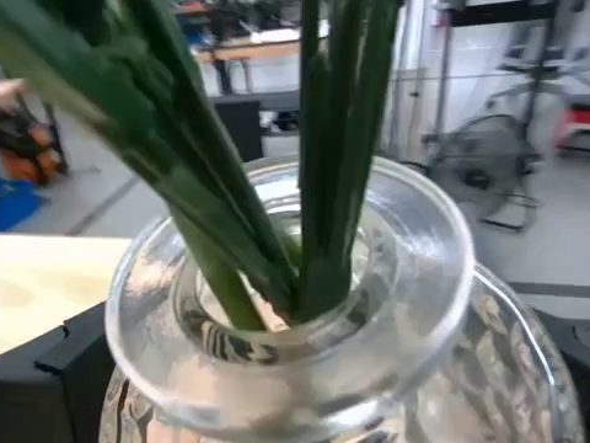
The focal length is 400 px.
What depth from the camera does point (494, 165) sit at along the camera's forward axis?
1886mm

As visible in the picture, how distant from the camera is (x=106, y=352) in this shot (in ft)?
0.22

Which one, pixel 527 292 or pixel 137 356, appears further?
pixel 527 292

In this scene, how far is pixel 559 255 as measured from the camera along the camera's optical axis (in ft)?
5.85

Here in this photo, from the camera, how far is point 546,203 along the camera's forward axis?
2.13m

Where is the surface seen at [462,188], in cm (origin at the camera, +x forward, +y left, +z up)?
(195.2, -78.8, 15.4)

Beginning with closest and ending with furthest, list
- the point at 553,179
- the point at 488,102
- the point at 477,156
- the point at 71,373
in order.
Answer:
the point at 71,373, the point at 477,156, the point at 553,179, the point at 488,102

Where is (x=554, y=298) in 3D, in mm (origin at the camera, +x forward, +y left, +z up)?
(1590, -985, -293)

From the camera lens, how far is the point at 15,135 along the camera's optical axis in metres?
2.63

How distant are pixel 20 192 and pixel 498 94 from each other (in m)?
3.19

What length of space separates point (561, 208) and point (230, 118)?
182.4 centimetres

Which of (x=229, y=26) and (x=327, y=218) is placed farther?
(x=229, y=26)

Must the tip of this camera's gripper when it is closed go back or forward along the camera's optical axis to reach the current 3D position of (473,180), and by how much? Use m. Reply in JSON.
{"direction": "forward", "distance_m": 1.806}

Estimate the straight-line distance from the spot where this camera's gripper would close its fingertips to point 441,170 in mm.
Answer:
1963

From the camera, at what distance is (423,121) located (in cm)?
276.7

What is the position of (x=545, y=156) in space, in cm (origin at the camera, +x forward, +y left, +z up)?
(258.4, -153.9, 39.9)

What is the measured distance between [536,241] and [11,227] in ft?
9.58

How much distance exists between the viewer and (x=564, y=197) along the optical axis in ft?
7.12

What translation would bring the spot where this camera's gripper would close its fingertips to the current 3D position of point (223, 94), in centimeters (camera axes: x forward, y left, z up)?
(255.6, 49.6, 88.3)

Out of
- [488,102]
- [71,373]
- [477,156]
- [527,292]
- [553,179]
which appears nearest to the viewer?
[71,373]

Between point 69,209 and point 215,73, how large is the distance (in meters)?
1.33

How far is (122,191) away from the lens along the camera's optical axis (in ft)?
8.79

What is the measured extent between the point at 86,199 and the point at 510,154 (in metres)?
2.51

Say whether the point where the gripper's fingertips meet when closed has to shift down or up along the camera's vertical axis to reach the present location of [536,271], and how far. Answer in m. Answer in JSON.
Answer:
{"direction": "down", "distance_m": 0.186}

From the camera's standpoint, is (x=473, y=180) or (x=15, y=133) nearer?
(x=473, y=180)

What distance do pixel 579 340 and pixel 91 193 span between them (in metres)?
3.01

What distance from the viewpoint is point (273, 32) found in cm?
246.5
